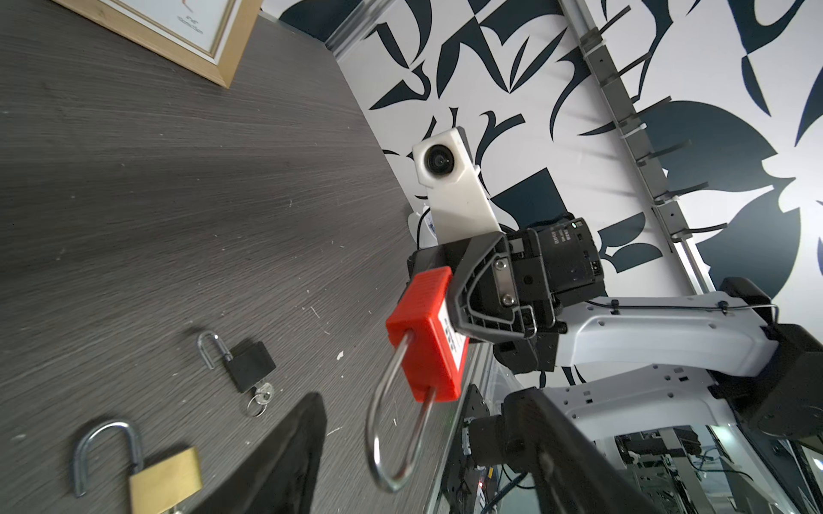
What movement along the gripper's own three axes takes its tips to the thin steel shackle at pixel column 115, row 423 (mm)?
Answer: left 190, down 86, forward 55
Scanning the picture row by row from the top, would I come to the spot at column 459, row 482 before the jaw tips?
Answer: no
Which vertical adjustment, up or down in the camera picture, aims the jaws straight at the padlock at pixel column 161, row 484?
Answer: down
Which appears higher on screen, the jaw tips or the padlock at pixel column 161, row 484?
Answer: the jaw tips
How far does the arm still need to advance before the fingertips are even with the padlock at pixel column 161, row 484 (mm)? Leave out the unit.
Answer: 40
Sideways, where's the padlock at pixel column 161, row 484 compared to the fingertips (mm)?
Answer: left 164
